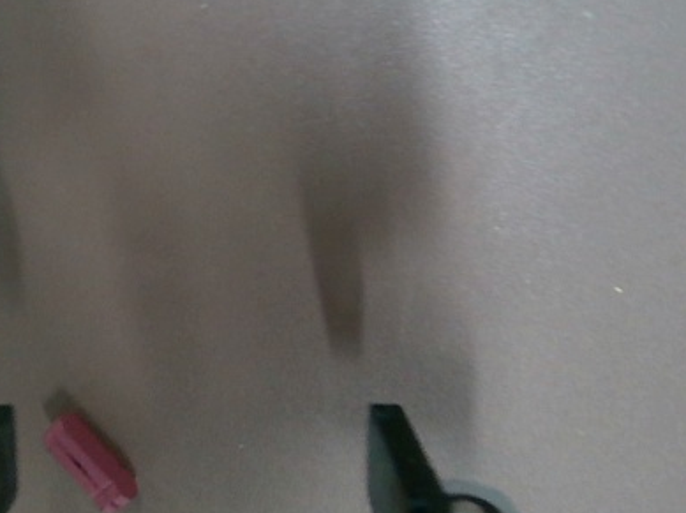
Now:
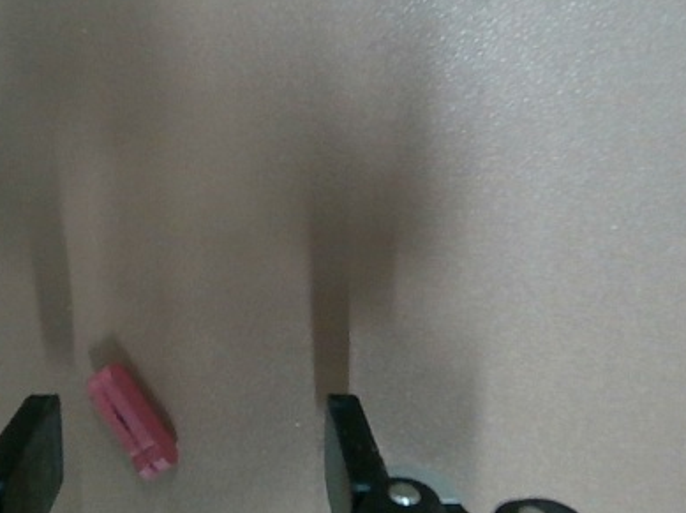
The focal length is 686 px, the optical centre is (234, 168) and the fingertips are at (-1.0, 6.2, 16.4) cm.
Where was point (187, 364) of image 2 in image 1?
[141, 395]
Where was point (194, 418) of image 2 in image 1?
[152, 449]
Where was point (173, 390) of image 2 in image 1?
[127, 426]
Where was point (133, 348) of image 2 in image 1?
[84, 395]
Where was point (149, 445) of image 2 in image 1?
[107, 484]
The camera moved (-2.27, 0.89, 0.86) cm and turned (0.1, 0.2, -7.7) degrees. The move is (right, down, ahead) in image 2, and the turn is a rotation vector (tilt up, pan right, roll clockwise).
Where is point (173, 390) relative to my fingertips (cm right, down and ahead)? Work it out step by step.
In image 1: (127, 426)
Lens distortion: small
Corrected for the turn = (127, 426) rotated by (-0.1, -0.2, 7.7) degrees = (91, 411)
Parallax in x = 91 - 173 = -82 px
Pixels from centre = 91 - 234 = -143 px
Depth = (focal length * move right - pixels from centre * move ahead) / parallax = (686 * (-2.27) - (-143) * 0.86) / (-82) = (-1557.22 - (-122.98)) / (-82) = -1434.24 / (-82) = 17.5 cm
Right of the camera = (x - centre x) * depth / focal length = (173 - 234) * 17.5 / 686 = -1.6 cm
Down from the camera = (y - centre y) * depth / focal length = (390 - 168) * 17.5 / 686 = 5.7 cm
Offset = (right, down, depth) - fingertips = (-1.6, 5.7, 17.5) - (-1.0, 6.2, 16.4) = (-0.6, -0.5, 1.1) cm
If I closed now, would that point be between the fingertips? maybe
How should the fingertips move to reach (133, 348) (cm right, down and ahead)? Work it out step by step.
In image 1: (84, 395)
Lens distortion: small
Corrected for the turn = (84, 395) rotated by (-0.1, -0.2, 7.7) degrees = (52, 374)
Parallax in x = 52 - 133 = -81 px
Pixels from centre = 52 - 234 = -182 px
Depth = (focal length * move right - pixels from centre * move ahead) / parallax = (686 * (-2.27) - (-182) * 0.86) / (-81) = (-1557.22 - (-156.52)) / (-81) = -1400.7 / (-81) = 17.3 cm
Right of the camera = (x - centre x) * depth / focal length = (133 - 234) * 17.3 / 686 = -2.5 cm
Down from the camera = (y - centre y) * depth / focal length = (348 - 168) * 17.3 / 686 = 4.5 cm
Offset = (right, down, depth) - fingertips = (-2.5, 4.5, 17.3) - (-1.0, 6.2, 16.4) = (-1.5, -1.7, 0.9) cm
If I closed now, would that point be between the fingertips? maybe
